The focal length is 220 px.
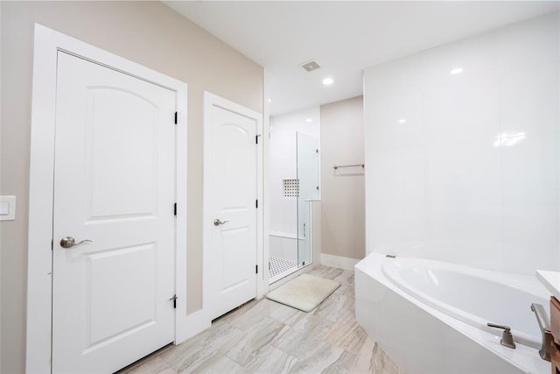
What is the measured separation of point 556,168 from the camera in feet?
5.77

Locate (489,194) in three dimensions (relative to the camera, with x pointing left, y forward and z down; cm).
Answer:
(-185, 198, 7)

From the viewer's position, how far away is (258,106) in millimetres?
2547

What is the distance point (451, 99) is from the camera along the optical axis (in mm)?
2152

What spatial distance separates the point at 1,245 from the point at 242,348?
5.06ft

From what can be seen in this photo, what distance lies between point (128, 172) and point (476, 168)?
2.86 metres

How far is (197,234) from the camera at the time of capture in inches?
75.4

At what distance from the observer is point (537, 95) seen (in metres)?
1.83

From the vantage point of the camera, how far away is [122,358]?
1474 mm

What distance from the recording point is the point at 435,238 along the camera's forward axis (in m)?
2.21

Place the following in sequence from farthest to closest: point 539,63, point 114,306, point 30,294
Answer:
point 539,63
point 114,306
point 30,294

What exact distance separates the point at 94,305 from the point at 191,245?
0.67m

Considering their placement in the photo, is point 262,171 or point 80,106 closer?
point 80,106

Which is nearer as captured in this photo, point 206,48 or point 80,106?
point 80,106

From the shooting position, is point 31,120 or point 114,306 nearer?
point 31,120

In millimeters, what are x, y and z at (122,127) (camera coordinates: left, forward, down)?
(1044, 1495, -396)

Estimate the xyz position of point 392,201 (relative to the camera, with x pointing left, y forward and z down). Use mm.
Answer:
(-1220, 2439, 152)

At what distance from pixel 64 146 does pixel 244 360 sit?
1.76 m

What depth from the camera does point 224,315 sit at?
7.02 feet

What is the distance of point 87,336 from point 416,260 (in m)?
2.64

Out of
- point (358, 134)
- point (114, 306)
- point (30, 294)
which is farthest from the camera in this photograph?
point (358, 134)

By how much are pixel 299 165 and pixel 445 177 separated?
181 centimetres

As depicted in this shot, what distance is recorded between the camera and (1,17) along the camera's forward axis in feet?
3.60
